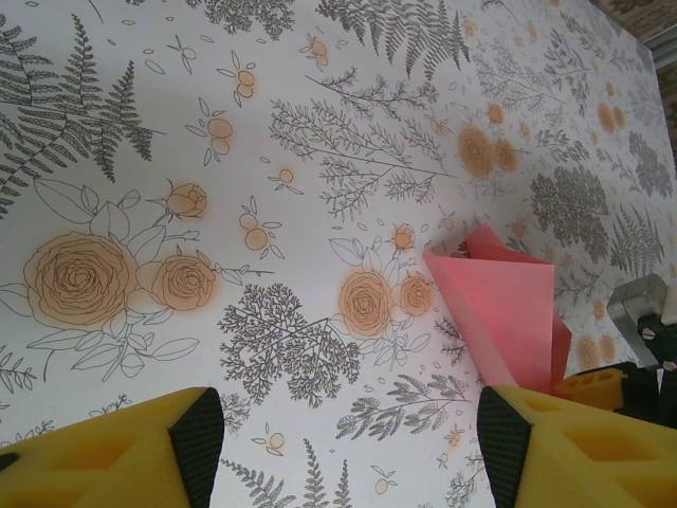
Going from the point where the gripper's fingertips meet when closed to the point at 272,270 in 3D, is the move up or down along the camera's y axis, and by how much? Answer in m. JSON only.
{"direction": "up", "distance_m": 0.026}

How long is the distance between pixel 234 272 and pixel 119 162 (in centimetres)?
7.3

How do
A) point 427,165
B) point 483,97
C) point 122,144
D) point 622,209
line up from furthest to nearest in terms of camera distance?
point 622,209, point 483,97, point 427,165, point 122,144

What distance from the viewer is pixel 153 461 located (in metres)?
0.063

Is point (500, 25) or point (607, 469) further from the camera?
point (500, 25)

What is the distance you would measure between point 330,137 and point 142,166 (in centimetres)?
11.3

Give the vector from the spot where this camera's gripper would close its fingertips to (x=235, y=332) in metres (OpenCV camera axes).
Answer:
(-0.054, 0.004, 0.109)

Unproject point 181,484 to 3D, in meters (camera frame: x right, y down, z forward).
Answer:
(-0.029, 0.041, 0.073)

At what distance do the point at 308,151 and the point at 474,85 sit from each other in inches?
7.64

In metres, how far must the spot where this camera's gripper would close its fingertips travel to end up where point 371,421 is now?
0.158

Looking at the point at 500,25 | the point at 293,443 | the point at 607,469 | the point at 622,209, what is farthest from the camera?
the point at 622,209

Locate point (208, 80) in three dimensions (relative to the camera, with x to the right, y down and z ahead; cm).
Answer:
(-7.1, -9.2, 21.8)

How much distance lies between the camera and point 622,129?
0.527m

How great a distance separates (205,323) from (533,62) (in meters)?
0.419

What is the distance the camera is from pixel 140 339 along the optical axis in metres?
0.179

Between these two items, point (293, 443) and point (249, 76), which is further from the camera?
point (249, 76)

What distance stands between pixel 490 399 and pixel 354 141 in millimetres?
210

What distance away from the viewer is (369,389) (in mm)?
241

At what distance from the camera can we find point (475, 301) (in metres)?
0.265

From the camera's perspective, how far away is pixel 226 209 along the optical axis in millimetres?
211

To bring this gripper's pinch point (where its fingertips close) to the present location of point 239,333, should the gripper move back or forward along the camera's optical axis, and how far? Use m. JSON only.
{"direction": "forward", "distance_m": 0.110}

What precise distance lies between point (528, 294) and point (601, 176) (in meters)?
0.304

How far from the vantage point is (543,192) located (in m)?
0.388

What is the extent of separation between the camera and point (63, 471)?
0.193 ft

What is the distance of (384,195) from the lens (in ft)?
0.900

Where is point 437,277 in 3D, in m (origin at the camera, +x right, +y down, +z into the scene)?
(0.065, 0.016, 0.281)
